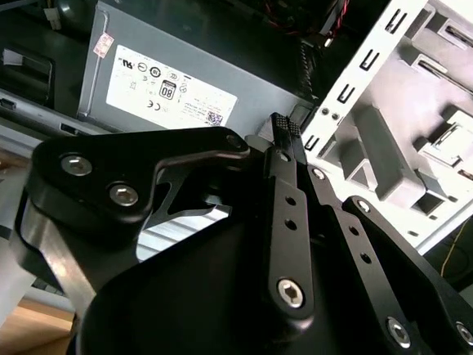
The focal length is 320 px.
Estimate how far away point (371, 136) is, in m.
0.335
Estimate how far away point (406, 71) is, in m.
0.344
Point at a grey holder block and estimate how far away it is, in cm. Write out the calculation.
Location: (358, 171)
Endpoints: (348, 144), (363, 185)
Apparent size = sqrt((363 - 348)^2 + (185 - 144)^2) = 44 px
True size ≈ 5.4 cm
Distance = focal length * true size / apparent size = 320 * 5.4 / 44 = 39.3 cm
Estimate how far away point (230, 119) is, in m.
0.214
